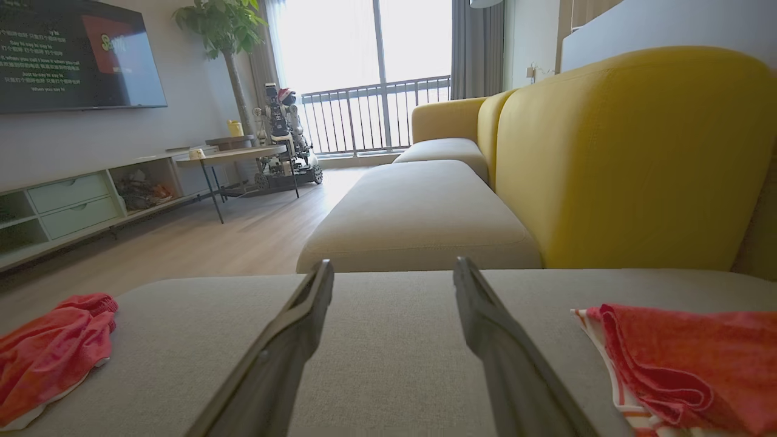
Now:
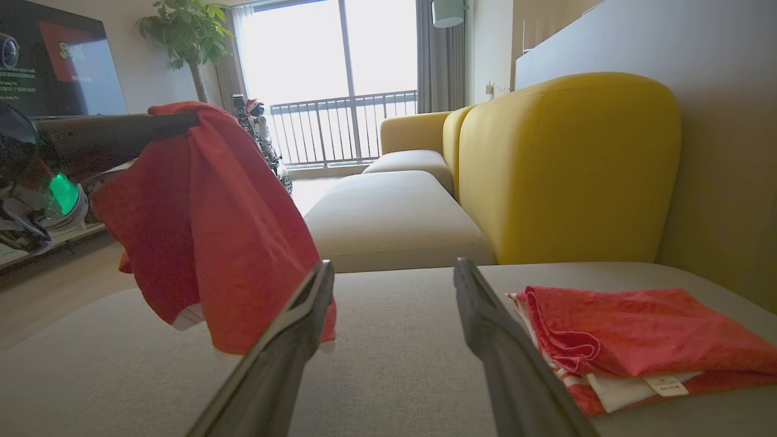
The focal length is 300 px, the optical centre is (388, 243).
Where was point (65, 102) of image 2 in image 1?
[107, 93]
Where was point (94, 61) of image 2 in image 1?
[134, 53]
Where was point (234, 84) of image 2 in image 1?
[267, 73]
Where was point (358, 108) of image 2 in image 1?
[389, 95]
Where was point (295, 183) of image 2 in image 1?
[325, 173]
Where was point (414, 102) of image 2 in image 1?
[447, 88]
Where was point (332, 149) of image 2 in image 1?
[362, 137]
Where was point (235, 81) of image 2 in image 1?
[267, 70]
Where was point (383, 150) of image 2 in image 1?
[414, 139]
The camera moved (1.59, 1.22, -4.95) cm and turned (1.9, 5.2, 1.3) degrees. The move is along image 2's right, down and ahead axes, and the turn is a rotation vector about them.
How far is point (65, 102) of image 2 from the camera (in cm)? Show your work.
Match in image 1: (107, 93)
Lens distortion: too large to triangulate
Depth ≈ 191.5 cm
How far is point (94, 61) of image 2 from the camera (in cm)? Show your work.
Match in image 1: (134, 53)
Lens distortion: too large to triangulate
Depth ≈ 210.6 cm
